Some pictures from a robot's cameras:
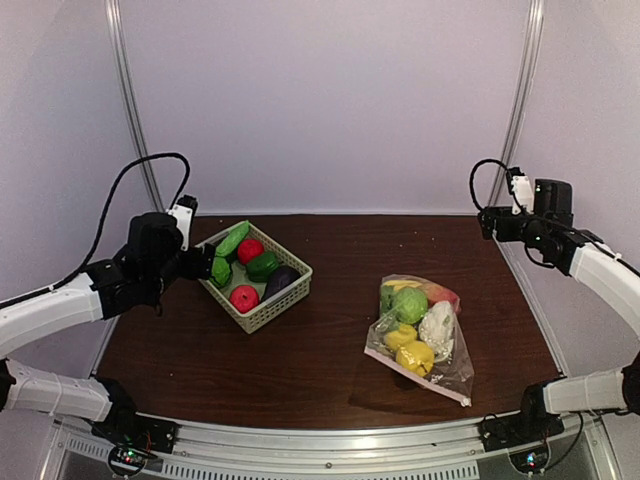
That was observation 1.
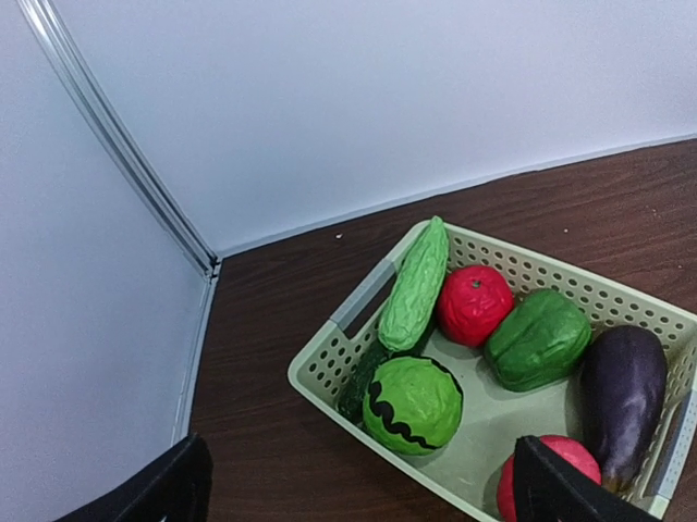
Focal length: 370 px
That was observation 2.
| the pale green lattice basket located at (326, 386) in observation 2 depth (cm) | 32 |
